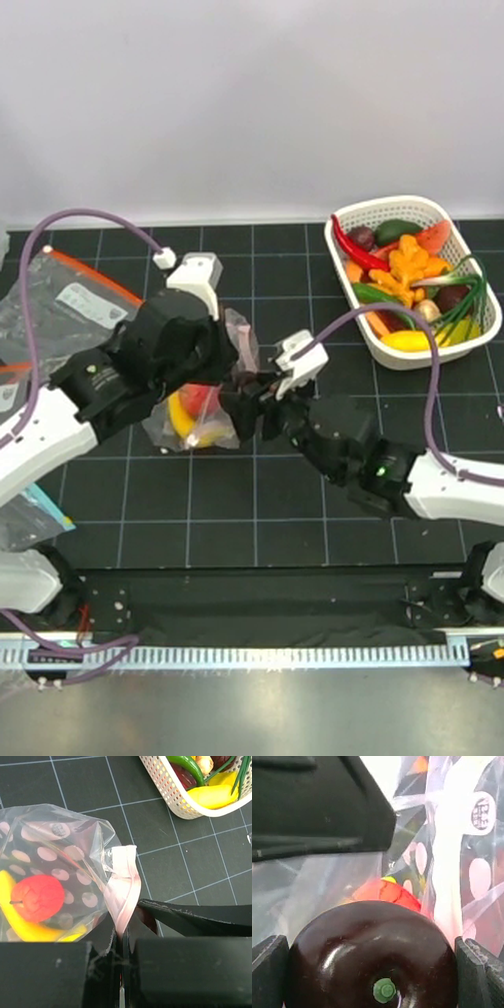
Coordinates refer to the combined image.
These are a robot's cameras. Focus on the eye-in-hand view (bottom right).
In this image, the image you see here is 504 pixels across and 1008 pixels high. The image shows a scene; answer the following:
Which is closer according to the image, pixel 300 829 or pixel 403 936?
pixel 300 829

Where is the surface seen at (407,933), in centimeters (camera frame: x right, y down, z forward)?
(1.0, 1.7, 13.0)

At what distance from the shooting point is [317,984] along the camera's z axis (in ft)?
0.400

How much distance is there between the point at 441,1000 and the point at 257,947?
0.062 metres

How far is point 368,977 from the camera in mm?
123

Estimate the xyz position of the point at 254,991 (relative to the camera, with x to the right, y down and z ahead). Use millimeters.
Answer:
(-33, 29, 106)

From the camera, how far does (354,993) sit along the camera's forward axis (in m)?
0.122

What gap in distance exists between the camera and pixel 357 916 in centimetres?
13.3

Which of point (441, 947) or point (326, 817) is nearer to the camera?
point (326, 817)

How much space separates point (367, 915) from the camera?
133mm

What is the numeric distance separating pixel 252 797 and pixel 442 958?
0.077 metres

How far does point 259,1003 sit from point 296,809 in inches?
2.12

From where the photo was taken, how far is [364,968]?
0.405 feet

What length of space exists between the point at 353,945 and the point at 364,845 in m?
0.031

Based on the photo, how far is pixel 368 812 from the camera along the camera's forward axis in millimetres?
114

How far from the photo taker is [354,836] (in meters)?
0.115

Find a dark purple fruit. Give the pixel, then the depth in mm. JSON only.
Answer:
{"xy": [356, 965], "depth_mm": 123}
